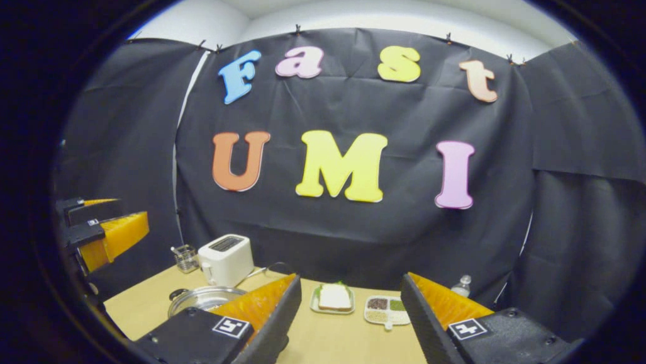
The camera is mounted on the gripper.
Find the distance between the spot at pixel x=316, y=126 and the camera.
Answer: 841 mm
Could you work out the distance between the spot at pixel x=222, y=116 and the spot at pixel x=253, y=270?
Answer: 776 mm
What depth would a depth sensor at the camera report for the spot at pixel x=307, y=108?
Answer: 844 mm
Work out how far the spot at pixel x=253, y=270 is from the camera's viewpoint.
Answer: 734 mm
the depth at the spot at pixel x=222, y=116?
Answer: 816 mm
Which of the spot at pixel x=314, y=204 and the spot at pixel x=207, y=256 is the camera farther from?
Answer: the spot at pixel x=314, y=204
